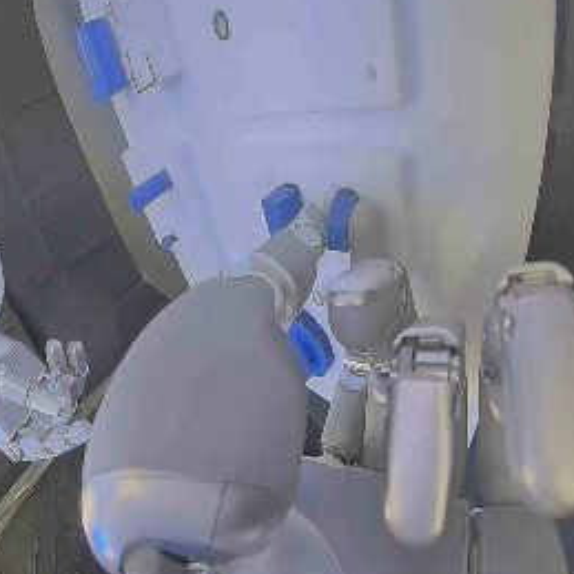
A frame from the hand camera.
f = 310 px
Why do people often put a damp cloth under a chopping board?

It keeps the board from sliding around while they cut.

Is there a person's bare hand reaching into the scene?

No, only robot hands

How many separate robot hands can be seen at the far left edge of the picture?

There is one robot hand at the far left edge.

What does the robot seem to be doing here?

Handling small blue pieces

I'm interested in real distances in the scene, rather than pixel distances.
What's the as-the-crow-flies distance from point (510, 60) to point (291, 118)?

Point (510, 60) and point (291, 118) are 0.098 m apart.

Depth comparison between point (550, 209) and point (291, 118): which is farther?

From the camera's viewpoint, the farther of point (550, 209) and point (291, 118) is point (291, 118).

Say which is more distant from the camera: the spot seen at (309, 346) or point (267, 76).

Given the spot seen at (309, 346) and point (267, 76), the farther one from the lens is the spot seen at (309, 346).

